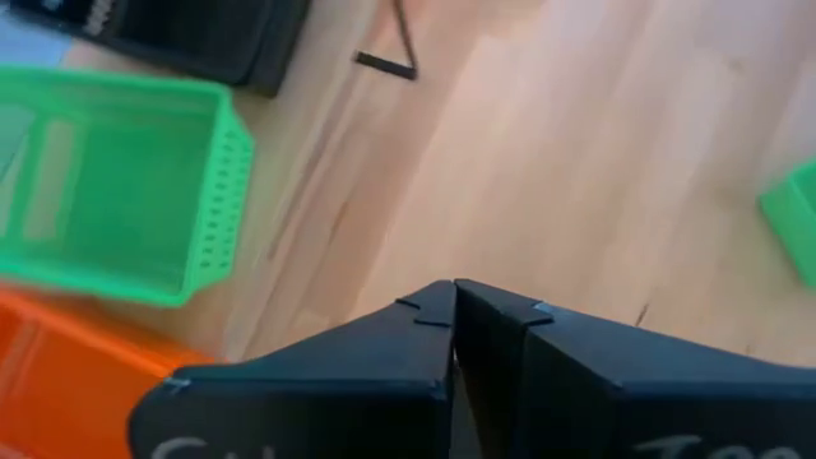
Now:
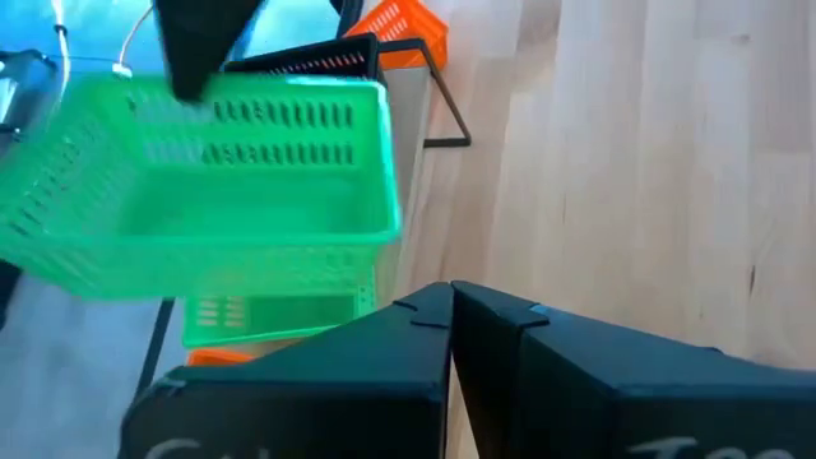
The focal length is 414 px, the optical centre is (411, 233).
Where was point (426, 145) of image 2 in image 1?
[361, 62]
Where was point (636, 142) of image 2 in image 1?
[591, 141]
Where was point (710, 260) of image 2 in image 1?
[612, 291]
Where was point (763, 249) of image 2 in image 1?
[661, 294]
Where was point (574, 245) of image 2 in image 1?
[488, 234]
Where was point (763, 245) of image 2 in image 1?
[663, 290]
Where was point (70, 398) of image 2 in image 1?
out of view
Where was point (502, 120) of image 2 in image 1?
[460, 62]
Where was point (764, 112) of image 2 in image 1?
[720, 155]
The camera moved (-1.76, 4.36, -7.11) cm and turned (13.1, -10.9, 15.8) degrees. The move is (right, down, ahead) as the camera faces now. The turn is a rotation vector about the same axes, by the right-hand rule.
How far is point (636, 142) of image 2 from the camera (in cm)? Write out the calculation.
Match in image 1: (591, 141)
Lens distortion: small
Without the rotation = (591, 141) rotated by (-13.1, 10.9, -15.8) degrees = (662, 173)
Parallax in y = 173 - 142 = 31 px
Pixels from centre = 173 - 233 = -60 px
Depth = (focal length * move down - pixels from centre * move ahead) / parallax = (414 * 4.36 - (-60) * (-7.11)) / 31 = (1805.04 - 426.6) / 31 = 1378.44 / 31 = 44.5 cm
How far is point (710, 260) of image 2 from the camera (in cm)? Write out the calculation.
Match in image 1: (612, 291)
Lens distortion: small
Without the rotation = (612, 291) rotated by (-13.1, 10.9, -15.8) degrees = (758, 324)
Parallax in y = 324 - 260 = 64 px
Pixels from centre = 324 - 233 = 91 px
Depth = (focal length * move down - pixels from centre * move ahead) / parallax = (414 * 4.36 - 91 * (-7.11)) / 64 = (1805.04 - (-647.01)) / 64 = 2452.05 / 64 = 38.3 cm
